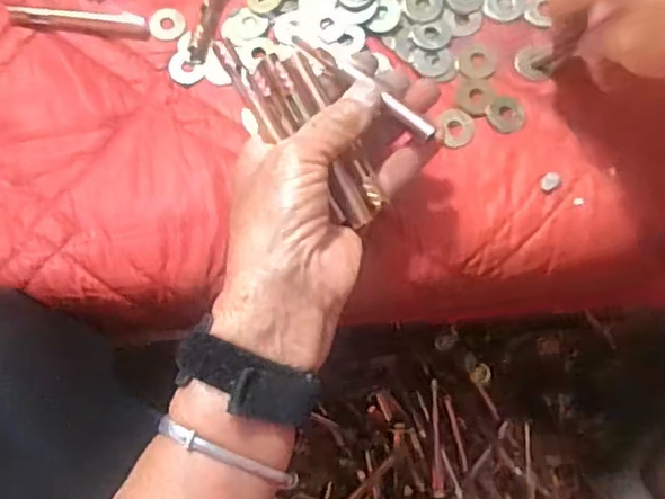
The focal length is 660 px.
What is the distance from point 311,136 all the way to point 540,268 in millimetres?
165

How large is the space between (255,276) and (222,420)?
0.214ft

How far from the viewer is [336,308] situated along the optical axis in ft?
1.023

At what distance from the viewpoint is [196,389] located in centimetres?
28.5

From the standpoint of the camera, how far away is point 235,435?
0.930 feet

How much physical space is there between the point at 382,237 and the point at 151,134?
0.146 metres

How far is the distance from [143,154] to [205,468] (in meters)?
0.194

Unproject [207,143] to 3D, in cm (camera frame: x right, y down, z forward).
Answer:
(-7.5, -6.1, 39.2)

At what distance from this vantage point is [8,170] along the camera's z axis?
1.235 feet

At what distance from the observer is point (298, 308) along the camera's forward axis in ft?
0.977

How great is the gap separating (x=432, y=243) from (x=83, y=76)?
0.227m

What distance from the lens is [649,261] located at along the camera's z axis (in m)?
0.448

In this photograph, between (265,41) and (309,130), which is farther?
(265,41)

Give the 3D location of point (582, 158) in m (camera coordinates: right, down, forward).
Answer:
(0.127, -0.045, 0.409)

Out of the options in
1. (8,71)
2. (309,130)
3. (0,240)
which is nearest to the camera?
(309,130)

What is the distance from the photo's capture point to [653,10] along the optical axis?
0.312 m

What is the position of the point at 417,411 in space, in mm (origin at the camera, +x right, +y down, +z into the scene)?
(74, 154, 639)

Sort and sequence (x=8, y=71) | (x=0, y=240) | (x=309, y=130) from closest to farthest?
(x=309, y=130) → (x=0, y=240) → (x=8, y=71)

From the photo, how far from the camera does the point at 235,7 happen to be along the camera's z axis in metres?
0.417

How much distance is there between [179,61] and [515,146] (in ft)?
0.642

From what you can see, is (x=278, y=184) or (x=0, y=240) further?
(x=0, y=240)

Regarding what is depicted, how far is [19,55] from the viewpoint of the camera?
15.61 inches

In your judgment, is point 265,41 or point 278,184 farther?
point 265,41
